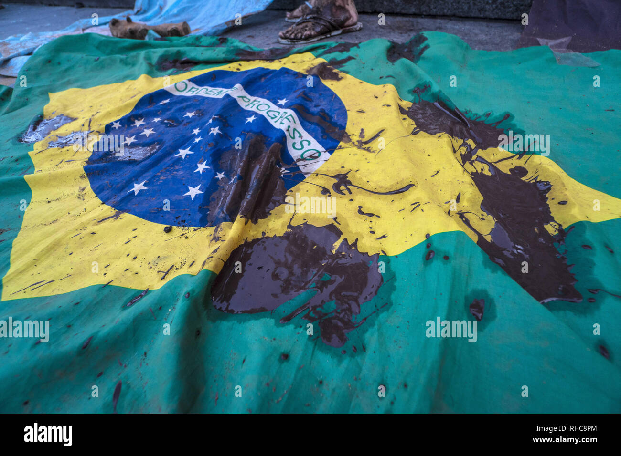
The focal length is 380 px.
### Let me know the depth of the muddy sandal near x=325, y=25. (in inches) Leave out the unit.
43.0

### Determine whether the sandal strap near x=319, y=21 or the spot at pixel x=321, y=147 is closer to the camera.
spot at pixel x=321, y=147

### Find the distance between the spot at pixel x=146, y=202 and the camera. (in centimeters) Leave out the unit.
59.8

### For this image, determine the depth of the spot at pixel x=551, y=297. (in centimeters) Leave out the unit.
46.1

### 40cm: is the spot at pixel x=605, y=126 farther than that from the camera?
yep

